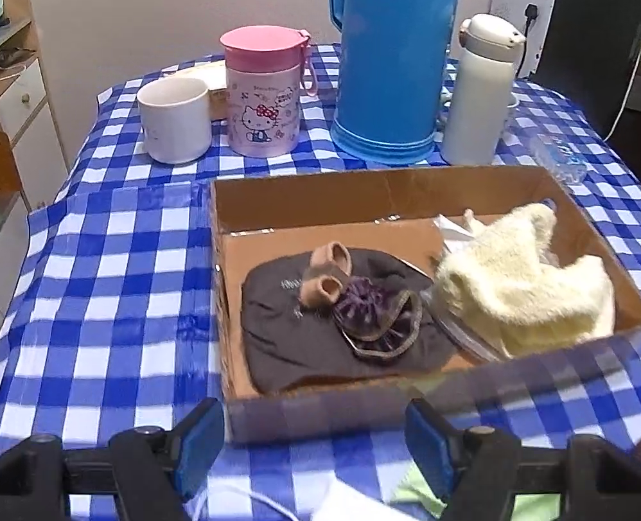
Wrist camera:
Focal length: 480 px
Calculate the distance from the point at (191, 36) to the shallow brown cardboard box at (573, 363). I need it in mm. Roughly is fine. Roughly 1167 mm in a straight line.
what is distance of the shallow brown cardboard box at (573, 363) to the camera
I need it in mm. Roughly is fine. About 316 mm.
Depth estimate for the point at (179, 290), please. I need it in mm. Roughly is fine. Close to 395 mm.
Given the point at (52, 475) and the point at (191, 36), return the one farther from the camera. The point at (191, 36) is further away.
Camera distance of the point at (207, 239)? I need it in mm. Roughly is fine. It's 440 mm away.
